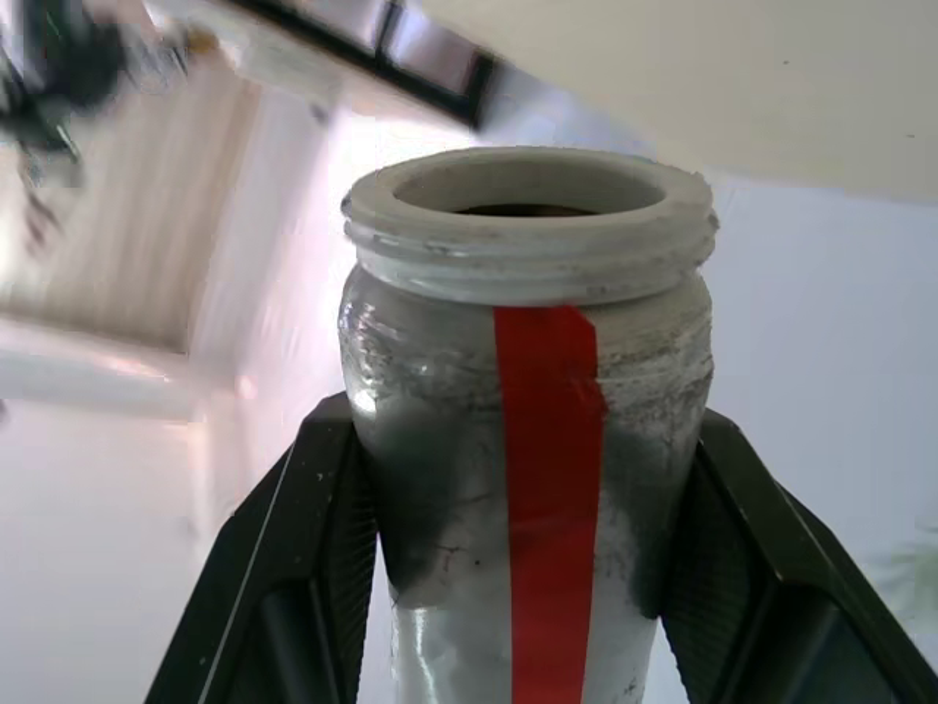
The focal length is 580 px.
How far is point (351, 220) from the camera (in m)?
0.06
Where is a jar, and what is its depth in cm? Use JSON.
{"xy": [532, 461], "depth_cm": 6.0}
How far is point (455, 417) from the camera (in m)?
0.06
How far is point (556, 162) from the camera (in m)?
0.07
